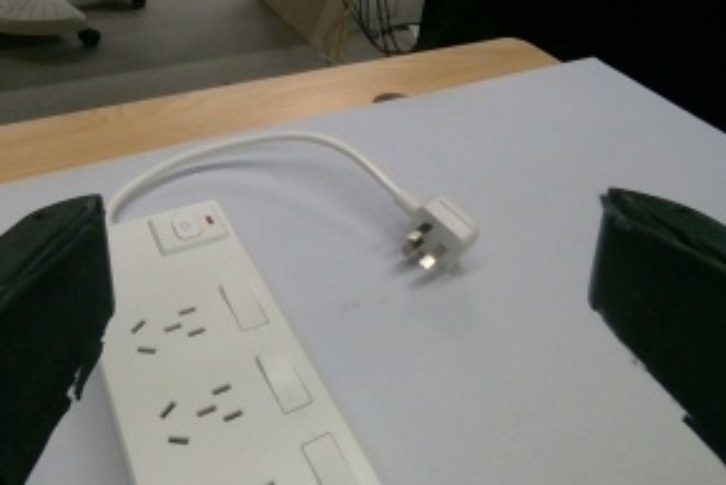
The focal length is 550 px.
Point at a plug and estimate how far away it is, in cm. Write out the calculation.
Position in the image: (443, 234)
Edge pixels: (414, 257), (459, 212)
Apparent size = sqrt((459 - 414)^2 + (257 - 212)^2) = 64 px
Actual size ≈ 3.8 cm
Depth = focal length * actual size / apparent size = 550 * 3.8 / 64 = 32.7 cm
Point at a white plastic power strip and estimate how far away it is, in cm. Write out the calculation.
Position in the image: (229, 418)
Edge pixels: (119, 427), (290, 327)
Apparent size = sqrt((290 - 119)^2 + (427 - 327)^2) = 198 px
Actual size ≈ 8.5 cm
Depth = focal length * actual size / apparent size = 550 * 8.5 / 198 = 23.6 cm
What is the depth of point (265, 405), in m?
0.23
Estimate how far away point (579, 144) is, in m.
0.45
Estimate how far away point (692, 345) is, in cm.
7.3
